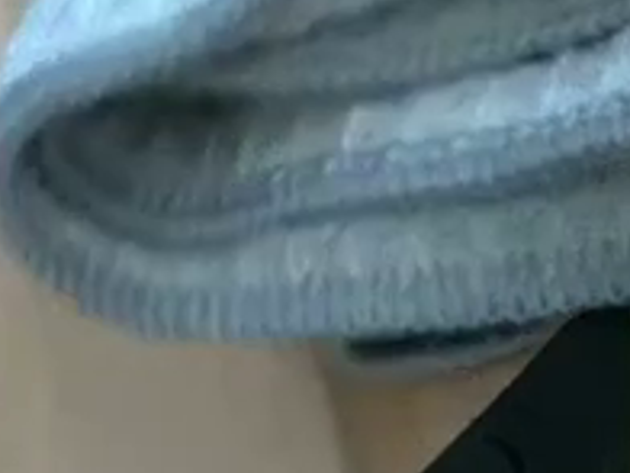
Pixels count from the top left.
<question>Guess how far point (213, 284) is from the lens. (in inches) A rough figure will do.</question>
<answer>Roughly 4 inches from the viewpoint.</answer>
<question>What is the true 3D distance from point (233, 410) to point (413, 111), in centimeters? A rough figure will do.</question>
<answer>Straight line: 5 centimeters.</answer>
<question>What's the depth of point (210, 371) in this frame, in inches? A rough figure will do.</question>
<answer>Looks like 5 inches.</answer>
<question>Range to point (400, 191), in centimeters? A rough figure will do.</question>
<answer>Its depth is about 10 centimeters.</answer>
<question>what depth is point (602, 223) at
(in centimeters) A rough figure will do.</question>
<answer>Roughly 10 centimeters.</answer>
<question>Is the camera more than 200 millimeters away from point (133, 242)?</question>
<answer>No</answer>
